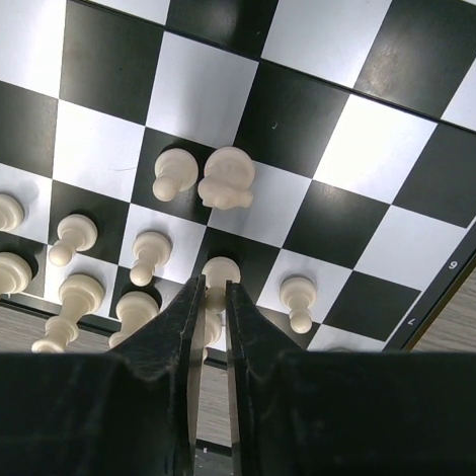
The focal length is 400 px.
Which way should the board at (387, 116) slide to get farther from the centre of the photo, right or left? Right.
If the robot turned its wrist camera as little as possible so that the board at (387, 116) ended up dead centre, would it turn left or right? Right.
